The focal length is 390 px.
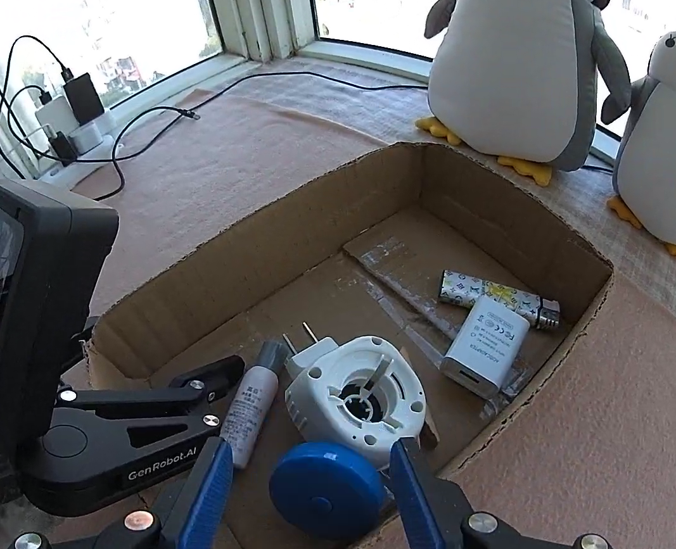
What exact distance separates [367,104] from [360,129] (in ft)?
0.24

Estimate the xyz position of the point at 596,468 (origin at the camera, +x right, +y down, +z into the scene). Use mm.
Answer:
(155, 103, 171)

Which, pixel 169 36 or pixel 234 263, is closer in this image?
pixel 234 263

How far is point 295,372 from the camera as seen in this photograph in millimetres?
184

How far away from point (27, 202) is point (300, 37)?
616 millimetres

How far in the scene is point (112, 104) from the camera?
0.49 metres

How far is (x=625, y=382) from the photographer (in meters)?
0.20

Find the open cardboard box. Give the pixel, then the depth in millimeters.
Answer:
(245, 223), 222 millimeters

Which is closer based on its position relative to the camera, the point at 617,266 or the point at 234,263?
the point at 234,263

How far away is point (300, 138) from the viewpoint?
397mm

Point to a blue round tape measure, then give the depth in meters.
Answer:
(327,489), 0.129 meters

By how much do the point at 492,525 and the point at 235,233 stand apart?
19.5 centimetres

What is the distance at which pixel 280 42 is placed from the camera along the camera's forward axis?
56.7 cm

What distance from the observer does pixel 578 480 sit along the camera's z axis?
0.551 feet

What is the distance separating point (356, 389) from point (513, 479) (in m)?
0.10

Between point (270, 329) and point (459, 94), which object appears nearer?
point (270, 329)

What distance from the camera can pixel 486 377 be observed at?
7.24 inches

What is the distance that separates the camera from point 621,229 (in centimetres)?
29.9

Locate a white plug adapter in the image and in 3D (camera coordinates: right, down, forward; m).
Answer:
(359, 394), at (0.010, 0.054, 0.172)

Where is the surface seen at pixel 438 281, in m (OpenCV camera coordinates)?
(0.066, 0.003, 0.253)
